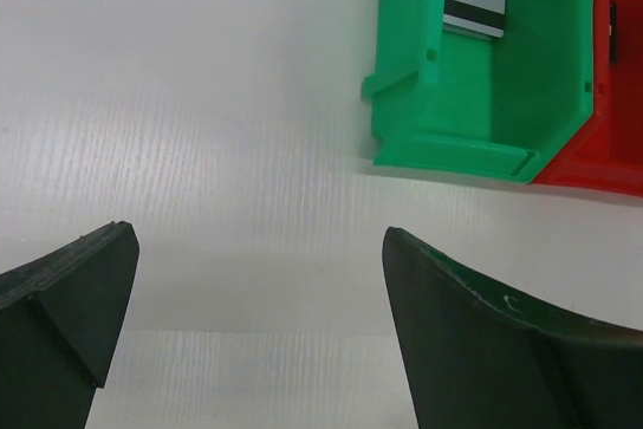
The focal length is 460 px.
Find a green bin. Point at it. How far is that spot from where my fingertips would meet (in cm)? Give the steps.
Where the fingertips would meet: pixel (258, 232), depth ≈ 15.0 cm
Green bin: pixel (486, 106), depth ≈ 34.9 cm
Ahead = object depth − fingertip depth = 34.9 − 15.0 = 19.9 cm
Right of the fingertips ≈ 16.7 cm
Down from the fingertips ≈ -7.3 cm
Total distance = √(ahead² + right² + down²) = √(19.9² + 16.7² + (-7.3)²) = 27.0 cm
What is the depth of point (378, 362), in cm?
31.3
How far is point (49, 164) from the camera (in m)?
0.268
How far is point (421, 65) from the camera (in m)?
0.252
